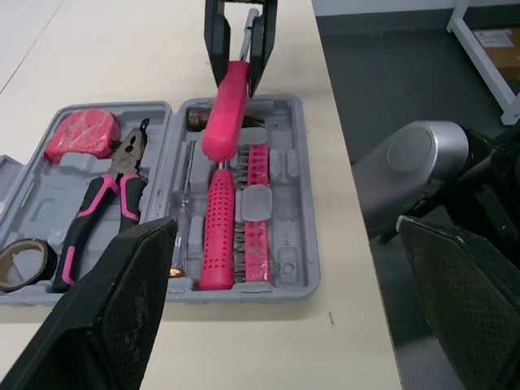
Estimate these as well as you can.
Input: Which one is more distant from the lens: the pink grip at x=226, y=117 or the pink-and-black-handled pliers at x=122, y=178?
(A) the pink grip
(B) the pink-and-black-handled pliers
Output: B
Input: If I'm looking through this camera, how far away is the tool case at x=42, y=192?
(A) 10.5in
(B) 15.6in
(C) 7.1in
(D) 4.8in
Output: A
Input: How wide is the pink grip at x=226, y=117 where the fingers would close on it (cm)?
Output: 2.0cm
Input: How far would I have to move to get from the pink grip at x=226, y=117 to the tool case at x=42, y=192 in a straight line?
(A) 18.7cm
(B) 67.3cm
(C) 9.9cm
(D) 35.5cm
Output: A
